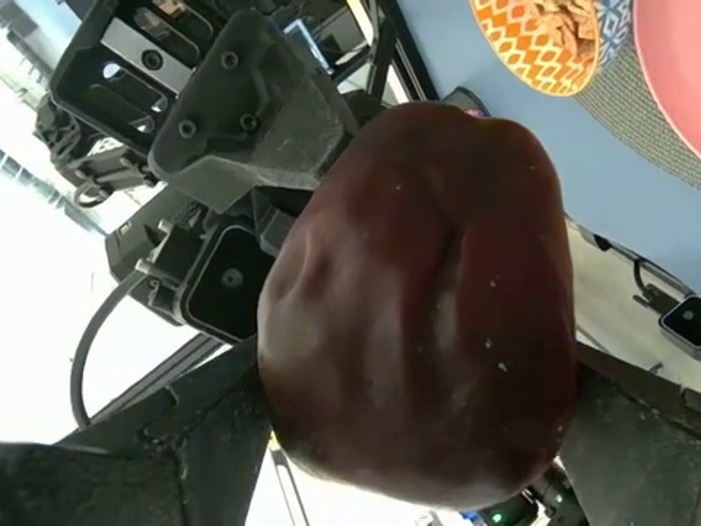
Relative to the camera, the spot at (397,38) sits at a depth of 24.4in.
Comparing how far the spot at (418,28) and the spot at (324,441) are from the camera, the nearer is the spot at (324,441).
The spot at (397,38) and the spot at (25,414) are 152.2in apart.
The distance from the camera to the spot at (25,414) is 131.6in.
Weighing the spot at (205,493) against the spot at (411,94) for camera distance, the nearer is the spot at (205,493).
